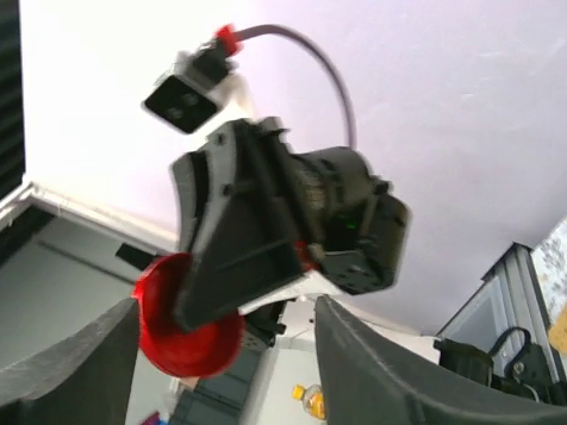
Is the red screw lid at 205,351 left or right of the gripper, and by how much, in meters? Close to 0.012 m to the left.
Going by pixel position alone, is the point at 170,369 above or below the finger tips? In the camera image, the point at 170,369 is below the finger tips.
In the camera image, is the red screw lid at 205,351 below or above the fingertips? In the camera image, the red screw lid at 205,351 is below the fingertips.
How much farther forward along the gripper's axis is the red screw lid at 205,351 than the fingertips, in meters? 0.031 m in the pointing direction.
